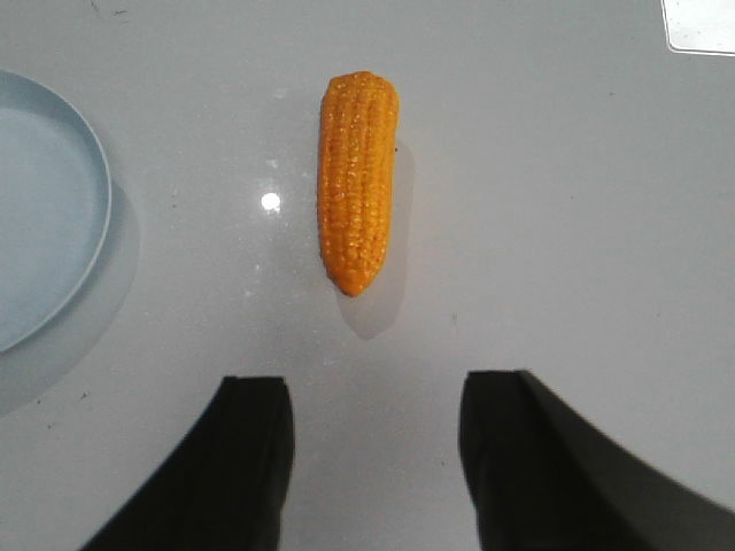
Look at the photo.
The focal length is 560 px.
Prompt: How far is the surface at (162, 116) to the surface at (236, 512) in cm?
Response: approximately 34.9 centimeters

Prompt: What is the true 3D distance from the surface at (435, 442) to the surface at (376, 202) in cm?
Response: approximately 12.7 centimeters

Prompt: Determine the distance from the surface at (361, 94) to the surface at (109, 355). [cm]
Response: approximately 20.0 centimeters

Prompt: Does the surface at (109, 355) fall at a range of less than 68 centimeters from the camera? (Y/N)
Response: Y

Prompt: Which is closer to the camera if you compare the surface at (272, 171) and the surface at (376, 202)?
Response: the surface at (376, 202)

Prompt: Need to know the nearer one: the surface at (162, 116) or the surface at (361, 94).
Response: the surface at (361, 94)

